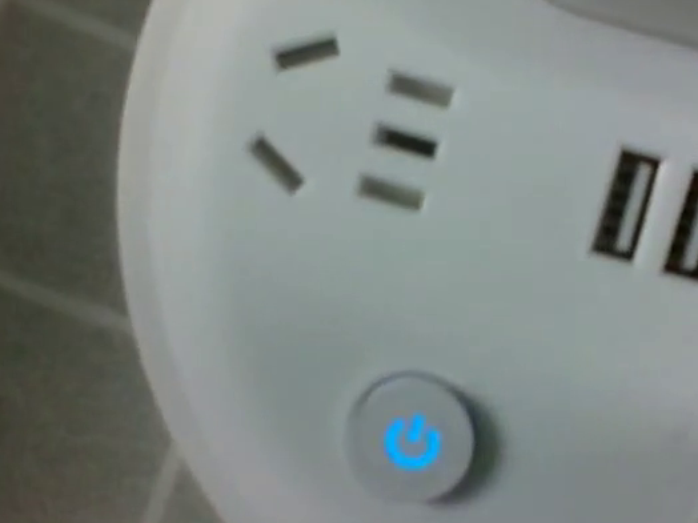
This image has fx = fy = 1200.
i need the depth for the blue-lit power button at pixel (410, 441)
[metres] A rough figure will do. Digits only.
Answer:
0.15
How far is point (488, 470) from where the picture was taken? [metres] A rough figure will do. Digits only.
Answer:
0.15
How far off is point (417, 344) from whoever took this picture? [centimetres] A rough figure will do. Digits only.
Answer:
15
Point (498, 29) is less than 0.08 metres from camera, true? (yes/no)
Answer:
No
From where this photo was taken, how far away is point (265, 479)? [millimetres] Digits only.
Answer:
158
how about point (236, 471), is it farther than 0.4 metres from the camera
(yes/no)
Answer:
No
